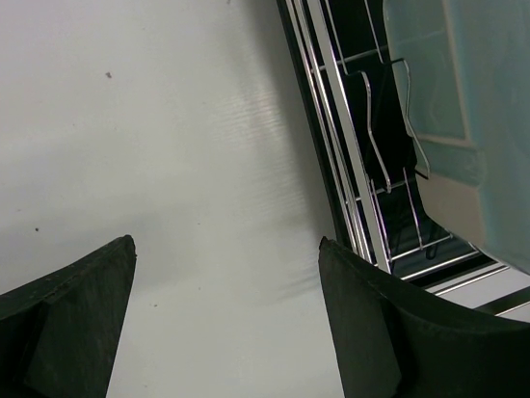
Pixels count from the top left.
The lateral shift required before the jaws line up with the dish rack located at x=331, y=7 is 3 inches right.
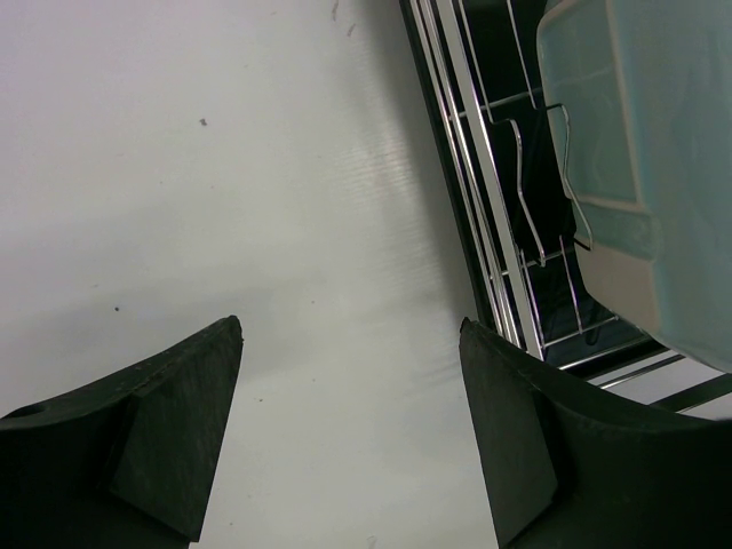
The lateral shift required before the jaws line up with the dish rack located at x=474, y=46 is 3 inches right.
